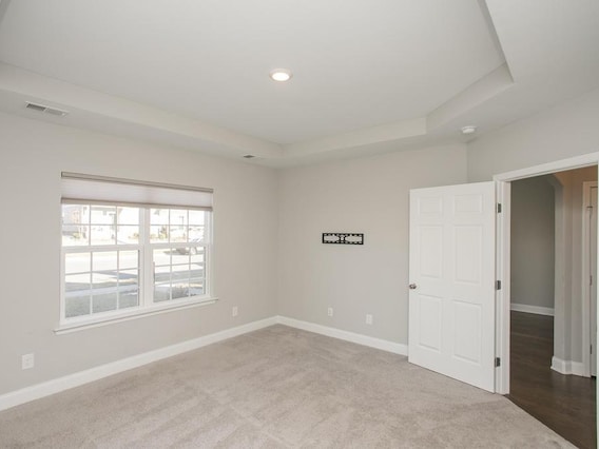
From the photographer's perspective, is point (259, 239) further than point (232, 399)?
Yes

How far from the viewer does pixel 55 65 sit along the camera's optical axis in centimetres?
234

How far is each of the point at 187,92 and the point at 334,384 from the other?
9.88 feet

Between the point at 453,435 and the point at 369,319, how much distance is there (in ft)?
6.53

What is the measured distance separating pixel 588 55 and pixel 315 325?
13.5 ft

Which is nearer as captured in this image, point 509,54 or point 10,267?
point 509,54

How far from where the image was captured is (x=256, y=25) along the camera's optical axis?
193 centimetres

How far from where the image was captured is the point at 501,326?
3.28 m

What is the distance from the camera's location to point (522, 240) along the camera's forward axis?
22.2 ft

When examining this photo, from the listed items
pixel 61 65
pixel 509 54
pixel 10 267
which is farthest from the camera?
pixel 10 267

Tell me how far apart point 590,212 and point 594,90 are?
1740 millimetres

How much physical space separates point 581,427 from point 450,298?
133 cm

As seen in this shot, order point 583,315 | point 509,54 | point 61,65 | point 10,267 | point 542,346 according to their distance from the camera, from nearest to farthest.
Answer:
point 509,54 < point 61,65 < point 10,267 < point 583,315 < point 542,346

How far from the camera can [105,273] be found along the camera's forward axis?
3498 mm

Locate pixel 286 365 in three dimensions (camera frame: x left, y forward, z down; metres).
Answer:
(0.15, 3.73, 1.55)

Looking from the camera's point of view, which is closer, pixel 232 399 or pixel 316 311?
pixel 232 399

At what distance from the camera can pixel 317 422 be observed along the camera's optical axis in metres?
2.66

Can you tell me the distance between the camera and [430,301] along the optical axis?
3.77 metres

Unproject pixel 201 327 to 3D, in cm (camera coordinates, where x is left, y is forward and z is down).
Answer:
(126, 432, 132)

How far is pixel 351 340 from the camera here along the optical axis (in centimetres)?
460

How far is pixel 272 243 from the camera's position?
539 centimetres

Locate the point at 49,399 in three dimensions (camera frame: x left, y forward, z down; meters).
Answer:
(2.20, 2.89, 1.54)

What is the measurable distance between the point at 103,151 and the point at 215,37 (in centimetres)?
202
